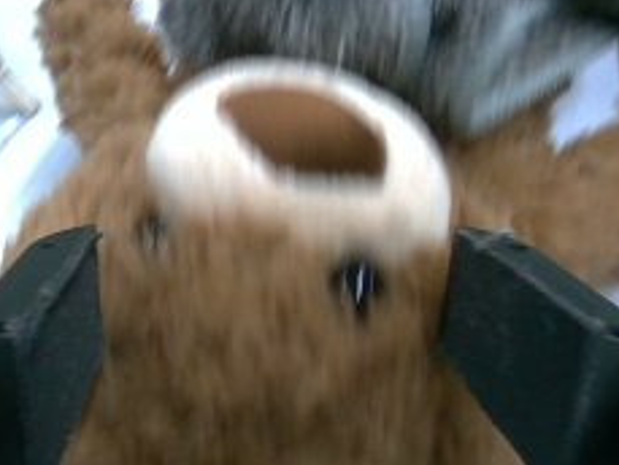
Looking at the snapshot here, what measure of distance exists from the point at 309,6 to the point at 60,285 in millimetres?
106

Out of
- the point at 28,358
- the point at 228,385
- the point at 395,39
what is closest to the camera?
the point at 28,358

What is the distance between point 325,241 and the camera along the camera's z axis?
0.308 ft

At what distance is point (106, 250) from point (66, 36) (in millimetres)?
134

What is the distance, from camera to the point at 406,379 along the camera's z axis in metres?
0.095

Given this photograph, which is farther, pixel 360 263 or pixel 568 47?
pixel 568 47

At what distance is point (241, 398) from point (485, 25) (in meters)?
0.116

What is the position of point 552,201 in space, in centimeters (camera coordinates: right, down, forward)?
(6.2, -0.8, 16.3)

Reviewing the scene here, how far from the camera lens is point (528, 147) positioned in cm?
17.3

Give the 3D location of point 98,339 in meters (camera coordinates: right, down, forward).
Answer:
(-0.032, 0.016, 0.086)

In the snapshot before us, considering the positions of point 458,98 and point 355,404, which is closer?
point 355,404

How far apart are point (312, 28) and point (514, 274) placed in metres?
0.094

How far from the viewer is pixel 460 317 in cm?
9.5

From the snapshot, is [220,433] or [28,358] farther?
[220,433]

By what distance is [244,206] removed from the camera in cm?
9.3

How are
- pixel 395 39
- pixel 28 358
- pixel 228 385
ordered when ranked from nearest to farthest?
pixel 28 358
pixel 228 385
pixel 395 39

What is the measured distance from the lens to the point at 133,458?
0.088 meters

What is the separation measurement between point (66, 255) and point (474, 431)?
0.069m

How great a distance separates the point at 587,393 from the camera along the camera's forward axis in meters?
0.073

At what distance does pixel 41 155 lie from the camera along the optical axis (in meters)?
0.270

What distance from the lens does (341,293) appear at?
9.4 cm

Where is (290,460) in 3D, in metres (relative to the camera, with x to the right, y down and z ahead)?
(-0.003, 0.035, 0.090)

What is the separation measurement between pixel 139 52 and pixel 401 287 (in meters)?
0.140
